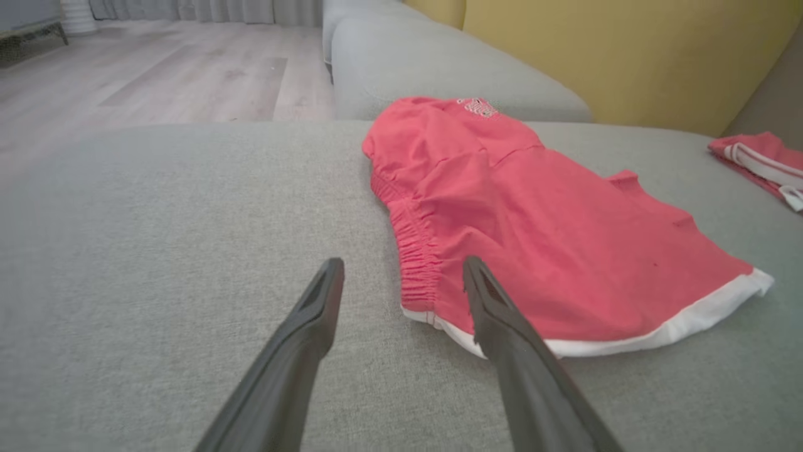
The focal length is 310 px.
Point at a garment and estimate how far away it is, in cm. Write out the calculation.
Position in the image: (539, 231)
Edges: (371, 174), (695, 332)
Span in pixels = √((695 − 371)² + (332 − 174)²) = 360 px
Actual span ≈ 24.0 cm
Depth = focal length × actual span ÷ span in pixels = 310 × 24.0 ÷ 360 = 20.7 cm
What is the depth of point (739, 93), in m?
0.637
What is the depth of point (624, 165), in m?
0.340
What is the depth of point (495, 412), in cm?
14.8
